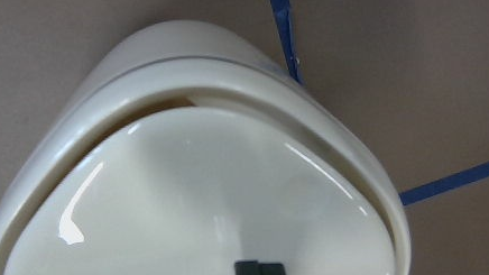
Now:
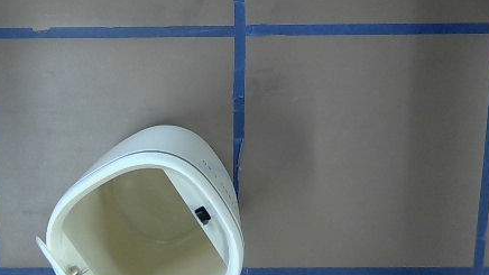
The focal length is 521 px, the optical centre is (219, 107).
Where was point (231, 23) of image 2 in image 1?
out of view
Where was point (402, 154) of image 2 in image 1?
out of view
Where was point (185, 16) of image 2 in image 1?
out of view
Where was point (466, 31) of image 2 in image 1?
out of view
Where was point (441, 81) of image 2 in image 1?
out of view
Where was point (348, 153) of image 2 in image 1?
out of view
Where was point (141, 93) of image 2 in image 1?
out of view
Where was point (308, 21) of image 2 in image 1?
out of view
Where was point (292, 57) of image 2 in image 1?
out of view
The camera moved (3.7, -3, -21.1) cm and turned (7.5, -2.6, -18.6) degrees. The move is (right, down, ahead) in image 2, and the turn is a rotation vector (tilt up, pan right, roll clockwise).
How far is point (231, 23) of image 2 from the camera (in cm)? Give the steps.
In image 1: out of view, so can't triangulate
Depth ≈ 47.5 cm
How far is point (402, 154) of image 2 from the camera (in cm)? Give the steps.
In image 1: out of view, so can't triangulate
Depth ≈ 49.5 cm
